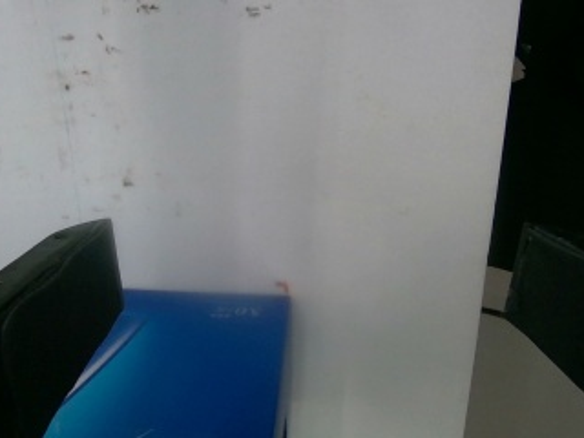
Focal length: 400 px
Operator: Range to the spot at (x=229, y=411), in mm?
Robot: about 179 millimetres
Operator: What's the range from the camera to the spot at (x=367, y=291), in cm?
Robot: about 29.6 centimetres
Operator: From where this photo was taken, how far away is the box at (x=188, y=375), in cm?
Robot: about 20.2 centimetres
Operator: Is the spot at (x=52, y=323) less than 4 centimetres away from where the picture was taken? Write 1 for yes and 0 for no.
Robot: 0
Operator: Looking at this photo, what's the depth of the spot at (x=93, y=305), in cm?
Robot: about 8.0 centimetres
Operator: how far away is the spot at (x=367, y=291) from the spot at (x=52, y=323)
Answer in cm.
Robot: about 25.1 centimetres
